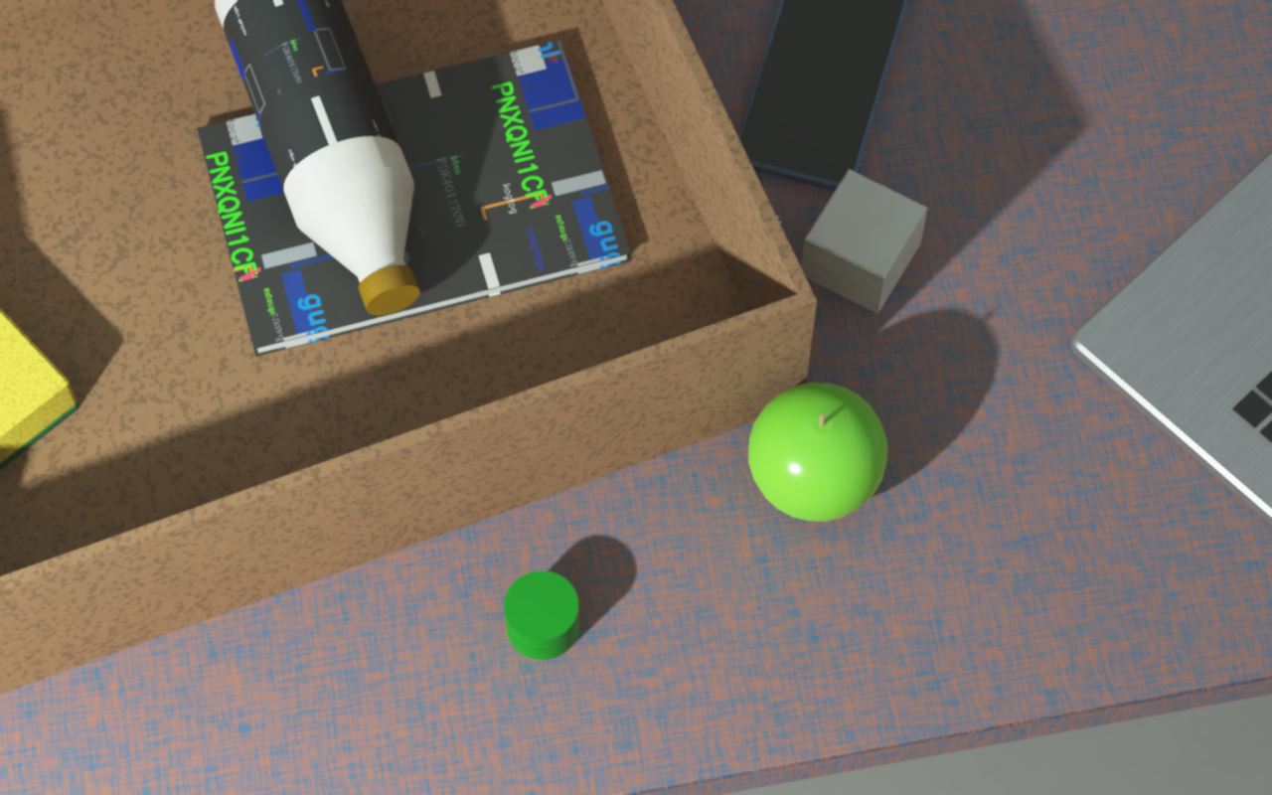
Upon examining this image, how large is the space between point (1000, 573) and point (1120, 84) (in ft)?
1.026

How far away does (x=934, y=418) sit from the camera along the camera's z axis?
148.7 centimetres

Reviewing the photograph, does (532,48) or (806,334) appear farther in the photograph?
(532,48)

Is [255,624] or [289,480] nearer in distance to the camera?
[289,480]

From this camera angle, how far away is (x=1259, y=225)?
60.06 inches

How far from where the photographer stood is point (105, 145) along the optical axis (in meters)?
1.557

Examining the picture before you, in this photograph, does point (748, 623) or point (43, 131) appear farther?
point (43, 131)

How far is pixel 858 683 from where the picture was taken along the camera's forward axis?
4.665ft

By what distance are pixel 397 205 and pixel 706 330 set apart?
20.1cm

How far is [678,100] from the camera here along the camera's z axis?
4.911 ft

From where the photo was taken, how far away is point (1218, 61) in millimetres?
1586

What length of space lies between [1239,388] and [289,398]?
1.674 ft

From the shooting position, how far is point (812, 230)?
1489 mm

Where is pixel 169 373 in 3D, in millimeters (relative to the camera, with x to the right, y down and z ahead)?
(-252, -13, 1495)

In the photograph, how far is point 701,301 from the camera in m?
1.514

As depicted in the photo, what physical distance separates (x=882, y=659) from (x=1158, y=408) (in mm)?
205

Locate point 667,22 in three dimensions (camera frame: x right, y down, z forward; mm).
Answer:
(16, -198, 1457)
